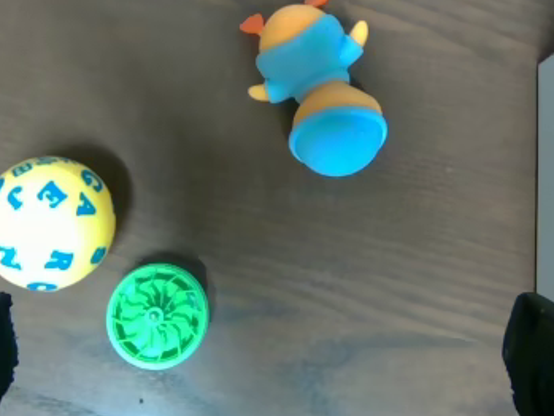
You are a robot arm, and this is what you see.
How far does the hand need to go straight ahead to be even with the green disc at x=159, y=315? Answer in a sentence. The remaining forward travel before the fingers are even with the green disc at x=159, y=315 is 12.2 cm.
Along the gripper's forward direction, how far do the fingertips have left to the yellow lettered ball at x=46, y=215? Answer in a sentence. The forward offset of the yellow lettered ball at x=46, y=215 from the gripper's fingertips along the gripper's pointing direction is 12.5 cm.
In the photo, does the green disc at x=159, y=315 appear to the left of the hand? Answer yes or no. Yes.
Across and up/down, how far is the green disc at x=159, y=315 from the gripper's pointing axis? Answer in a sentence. To line the gripper up with the green disc at x=159, y=315 in its own frame, it should move 4.7 cm to the left and 12.1 cm down.
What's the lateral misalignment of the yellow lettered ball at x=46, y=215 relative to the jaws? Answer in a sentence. With respect to the gripper tips, the lateral displacement of the yellow lettered ball at x=46, y=215 is 9.4 cm to the left.
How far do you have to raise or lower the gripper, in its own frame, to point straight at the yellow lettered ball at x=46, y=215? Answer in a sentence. For the arm to point straight at the yellow lettered ball at x=46, y=215, its up/down shift in the gripper's own frame is 6.2 cm down.
